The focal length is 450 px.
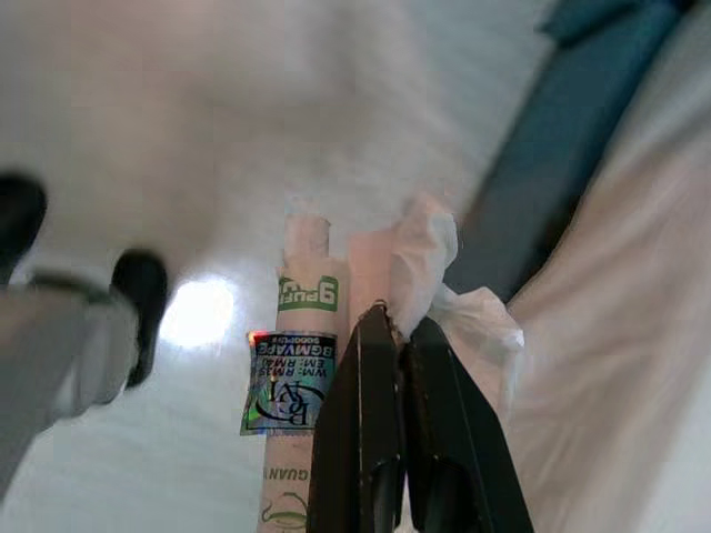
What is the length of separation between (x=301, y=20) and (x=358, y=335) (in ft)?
2.144

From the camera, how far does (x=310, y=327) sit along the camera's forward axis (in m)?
0.118

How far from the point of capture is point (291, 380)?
0.113 meters

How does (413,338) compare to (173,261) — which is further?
(173,261)

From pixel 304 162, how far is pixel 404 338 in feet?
1.946

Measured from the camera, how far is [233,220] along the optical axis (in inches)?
25.14

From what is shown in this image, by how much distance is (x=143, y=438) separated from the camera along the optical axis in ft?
2.120

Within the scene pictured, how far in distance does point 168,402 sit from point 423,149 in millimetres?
536

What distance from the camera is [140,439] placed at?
64.6 cm

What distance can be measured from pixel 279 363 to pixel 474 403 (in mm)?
55

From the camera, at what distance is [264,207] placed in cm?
64.7

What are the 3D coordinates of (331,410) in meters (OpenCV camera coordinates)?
(-0.004, 0.025, 0.075)

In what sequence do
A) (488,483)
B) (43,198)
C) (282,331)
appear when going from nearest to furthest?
(488,483), (282,331), (43,198)

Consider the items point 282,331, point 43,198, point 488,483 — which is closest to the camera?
point 488,483

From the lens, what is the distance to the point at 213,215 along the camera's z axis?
632 millimetres

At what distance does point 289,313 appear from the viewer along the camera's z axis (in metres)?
0.120

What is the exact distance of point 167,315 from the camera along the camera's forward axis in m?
0.636

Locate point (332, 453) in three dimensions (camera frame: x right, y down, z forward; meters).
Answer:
(-0.004, 0.029, 0.069)

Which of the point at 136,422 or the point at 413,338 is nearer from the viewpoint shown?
the point at 413,338

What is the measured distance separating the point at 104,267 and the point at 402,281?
61.6 centimetres

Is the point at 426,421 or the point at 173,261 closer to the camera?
the point at 426,421

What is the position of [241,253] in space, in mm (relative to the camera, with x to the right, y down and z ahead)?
(-164, -11, 646)

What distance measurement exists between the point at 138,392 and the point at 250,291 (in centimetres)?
21.2
